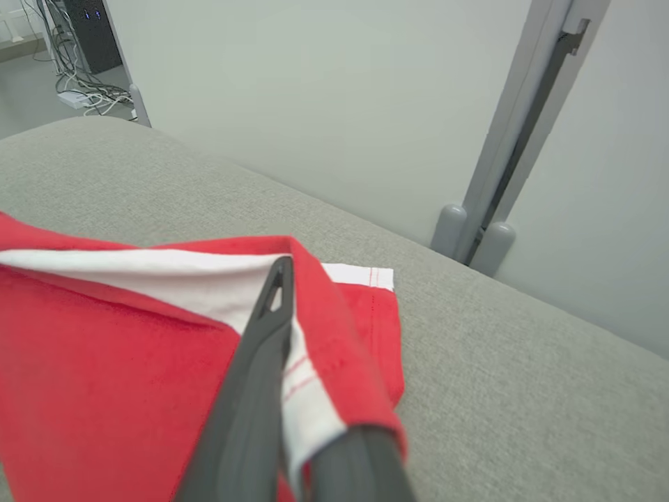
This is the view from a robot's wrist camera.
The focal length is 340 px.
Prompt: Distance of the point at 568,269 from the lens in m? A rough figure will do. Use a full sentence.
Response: Looking through the camera, the point at 568,269 is about 0.51 m away.

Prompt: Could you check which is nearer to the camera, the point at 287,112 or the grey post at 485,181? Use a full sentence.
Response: Of the point at 287,112 and the grey post at 485,181, the camera is closer to the grey post at 485,181.

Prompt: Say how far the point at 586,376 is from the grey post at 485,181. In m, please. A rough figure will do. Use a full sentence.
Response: distance from the point at 586,376 to the grey post at 485,181 is roughly 0.33 m

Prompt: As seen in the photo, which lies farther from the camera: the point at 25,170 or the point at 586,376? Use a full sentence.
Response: Of the two, the point at 25,170 and the point at 586,376, the farther is the point at 25,170.

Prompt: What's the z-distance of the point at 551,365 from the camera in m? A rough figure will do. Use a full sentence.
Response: The point at 551,365 is at a depth of 0.24 m.

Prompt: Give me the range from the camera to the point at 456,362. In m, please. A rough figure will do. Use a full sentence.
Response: The range from the camera to the point at 456,362 is 0.23 m.

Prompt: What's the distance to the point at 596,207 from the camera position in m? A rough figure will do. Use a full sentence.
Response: The camera's distance to the point at 596,207 comes out to 0.45 m.

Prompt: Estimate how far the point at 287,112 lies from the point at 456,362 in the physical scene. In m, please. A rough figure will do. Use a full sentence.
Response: The direct distance between the point at 456,362 and the point at 287,112 works out to 0.57 m.

